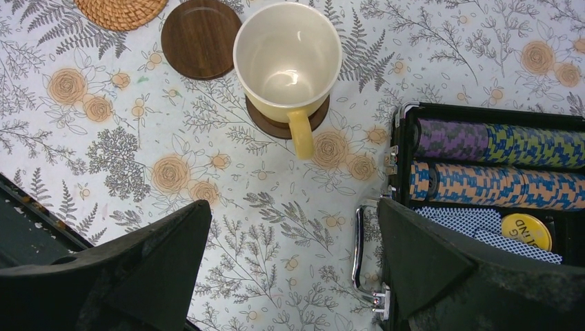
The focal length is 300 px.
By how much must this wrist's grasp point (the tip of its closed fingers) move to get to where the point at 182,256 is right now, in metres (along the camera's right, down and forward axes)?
(-0.042, 0.015, -0.036)

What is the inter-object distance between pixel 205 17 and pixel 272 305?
320 millimetres

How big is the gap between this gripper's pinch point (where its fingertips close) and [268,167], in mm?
177

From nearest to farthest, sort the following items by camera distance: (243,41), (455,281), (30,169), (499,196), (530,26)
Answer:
(455,281) → (243,41) → (499,196) → (30,169) → (530,26)

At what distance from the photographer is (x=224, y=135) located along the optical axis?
0.323 meters

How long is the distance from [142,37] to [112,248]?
314 mm

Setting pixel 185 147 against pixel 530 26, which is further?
pixel 530 26

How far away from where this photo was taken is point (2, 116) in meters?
0.315

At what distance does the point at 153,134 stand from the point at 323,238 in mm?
216

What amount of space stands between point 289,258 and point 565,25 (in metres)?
0.414

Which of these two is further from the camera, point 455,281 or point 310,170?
point 310,170

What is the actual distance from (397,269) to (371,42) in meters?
0.284

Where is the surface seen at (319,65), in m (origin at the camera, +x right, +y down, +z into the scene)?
(0.022, -0.095, 0.272)

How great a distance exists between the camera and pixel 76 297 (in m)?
0.059

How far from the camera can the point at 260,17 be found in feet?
0.731

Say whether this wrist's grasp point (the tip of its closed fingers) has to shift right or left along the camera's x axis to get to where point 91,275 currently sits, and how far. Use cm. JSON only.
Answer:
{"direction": "left", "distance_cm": 4.3}

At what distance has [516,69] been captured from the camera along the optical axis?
0.339 m

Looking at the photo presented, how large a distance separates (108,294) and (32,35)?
1.276ft

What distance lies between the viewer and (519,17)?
342 millimetres

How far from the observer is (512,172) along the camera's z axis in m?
0.290

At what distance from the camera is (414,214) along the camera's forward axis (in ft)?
0.383

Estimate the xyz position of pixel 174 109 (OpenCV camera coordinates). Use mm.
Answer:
(-131, -64, 322)

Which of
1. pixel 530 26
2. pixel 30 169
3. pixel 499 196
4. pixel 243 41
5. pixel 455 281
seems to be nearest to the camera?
pixel 455 281

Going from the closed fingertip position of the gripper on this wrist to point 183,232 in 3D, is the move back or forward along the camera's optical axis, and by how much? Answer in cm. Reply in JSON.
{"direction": "back", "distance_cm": 3.5}

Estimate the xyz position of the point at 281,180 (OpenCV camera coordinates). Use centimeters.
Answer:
(-1.5, 1.2, 32.3)

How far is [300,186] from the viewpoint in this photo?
1.061 ft

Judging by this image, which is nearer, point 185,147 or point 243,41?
point 243,41
